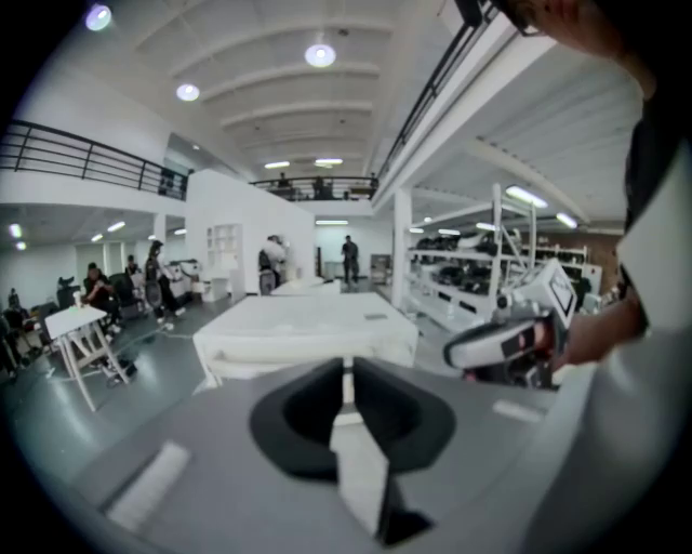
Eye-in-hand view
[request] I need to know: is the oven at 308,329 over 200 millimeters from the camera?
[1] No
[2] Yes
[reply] 2
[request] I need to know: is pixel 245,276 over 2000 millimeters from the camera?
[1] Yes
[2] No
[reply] 1
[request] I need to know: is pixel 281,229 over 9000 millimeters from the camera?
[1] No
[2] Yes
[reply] 1
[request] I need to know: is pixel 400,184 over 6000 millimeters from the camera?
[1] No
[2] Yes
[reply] 1
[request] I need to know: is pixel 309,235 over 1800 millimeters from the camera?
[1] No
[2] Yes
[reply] 2
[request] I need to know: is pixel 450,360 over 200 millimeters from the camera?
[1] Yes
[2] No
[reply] 2
